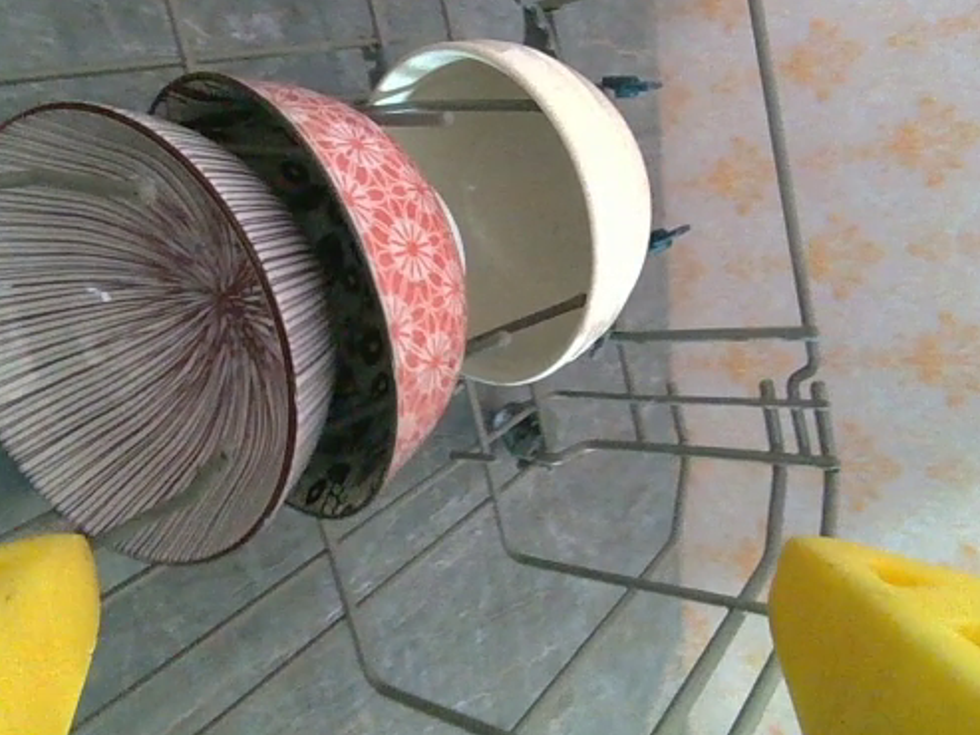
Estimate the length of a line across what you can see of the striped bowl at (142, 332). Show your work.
Actual span ≈ 11.0 cm
Edges: (36, 109), (249, 536)
Span in the image = √((249 − 36)² + (536 − 109)²) = 477 px
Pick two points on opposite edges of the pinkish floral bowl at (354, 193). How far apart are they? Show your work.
Actual span ≈ 8.9 cm
Edges: (273, 85), (405, 462)
Span in the image = √((405 − 273)² + (462 − 85)²) = 399 px
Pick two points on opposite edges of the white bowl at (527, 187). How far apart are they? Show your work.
Actual span ≈ 10.0 cm
Edges: (477, 41), (582, 351)
Span in the image = √((582 − 477)² + (351 − 41)²) = 327 px
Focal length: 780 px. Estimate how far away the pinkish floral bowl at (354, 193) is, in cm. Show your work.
Depth = focal length × actual span / span in the image = 780 × 8.9 / 399 = 17.4 cm
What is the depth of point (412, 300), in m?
0.164
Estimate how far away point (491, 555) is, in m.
0.387
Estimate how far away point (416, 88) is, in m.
0.269
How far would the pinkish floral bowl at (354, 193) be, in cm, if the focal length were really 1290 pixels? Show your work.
Depth = focal length × actual span / span in the image = 1290 × 8.9 / 399 = 28.8 cm
